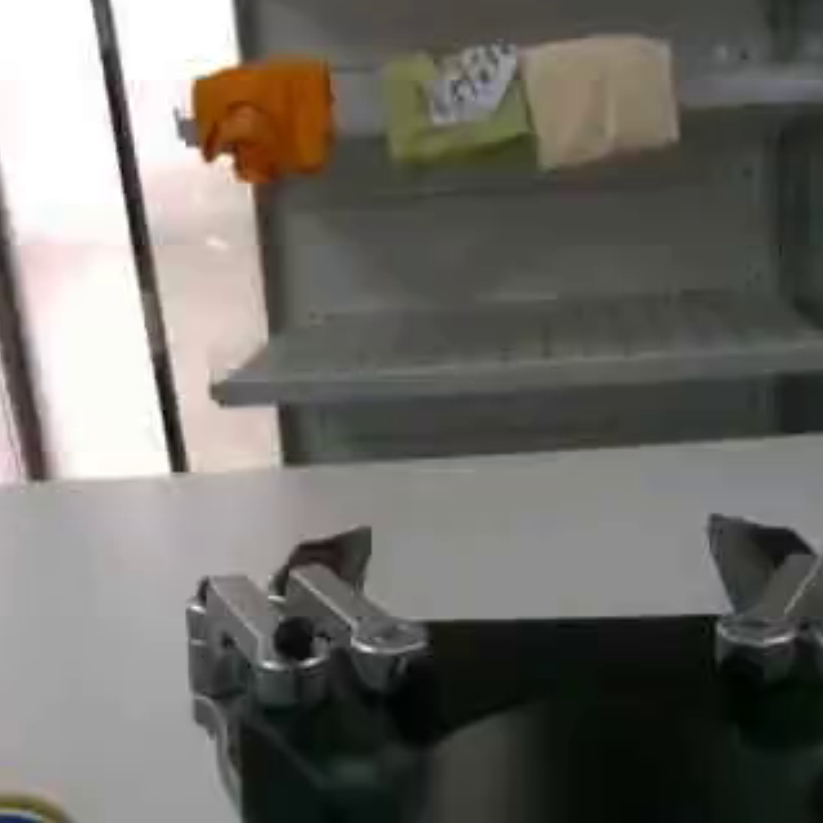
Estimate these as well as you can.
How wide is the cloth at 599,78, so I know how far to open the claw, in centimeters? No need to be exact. 18 centimeters
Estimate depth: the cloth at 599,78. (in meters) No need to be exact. 1.12 meters
